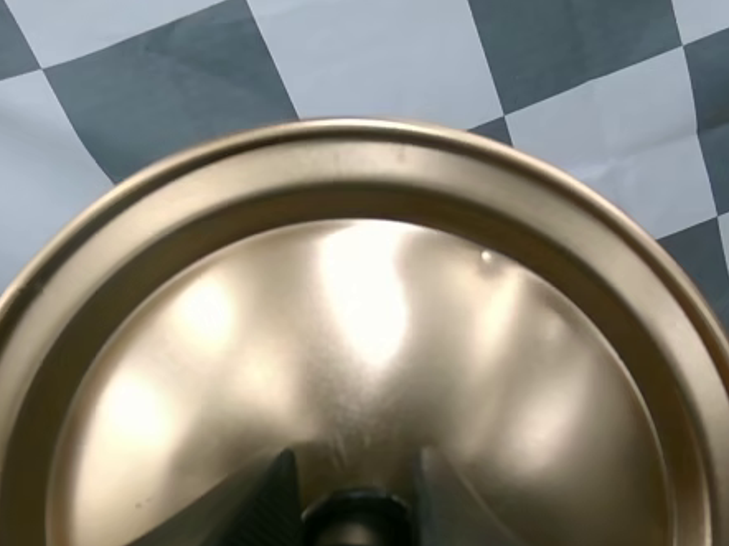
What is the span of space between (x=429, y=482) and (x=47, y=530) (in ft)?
0.32

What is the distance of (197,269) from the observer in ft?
0.50

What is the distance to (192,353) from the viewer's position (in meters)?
0.15

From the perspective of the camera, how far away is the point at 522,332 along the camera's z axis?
145 millimetres

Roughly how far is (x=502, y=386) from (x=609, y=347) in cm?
2.7

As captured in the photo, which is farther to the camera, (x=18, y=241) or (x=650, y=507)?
(x=18, y=241)

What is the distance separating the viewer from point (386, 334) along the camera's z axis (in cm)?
14.6

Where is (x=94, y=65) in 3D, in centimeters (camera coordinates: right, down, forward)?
(-19.9, -15.4, 50.3)

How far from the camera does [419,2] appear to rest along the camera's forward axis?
1.646ft

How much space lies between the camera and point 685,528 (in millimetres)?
137

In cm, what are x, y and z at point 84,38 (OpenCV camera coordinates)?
(-20.3, -17.1, 49.8)

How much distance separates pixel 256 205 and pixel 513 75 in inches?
16.70

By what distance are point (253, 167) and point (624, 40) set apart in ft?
1.51

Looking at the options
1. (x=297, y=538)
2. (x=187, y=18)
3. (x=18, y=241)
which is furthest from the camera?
(x=18, y=241)

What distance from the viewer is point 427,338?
146mm

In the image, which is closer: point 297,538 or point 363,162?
point 297,538

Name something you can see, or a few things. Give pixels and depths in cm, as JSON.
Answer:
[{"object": "lid", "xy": [365, 332], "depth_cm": 14.7}]

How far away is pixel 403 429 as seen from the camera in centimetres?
14.2
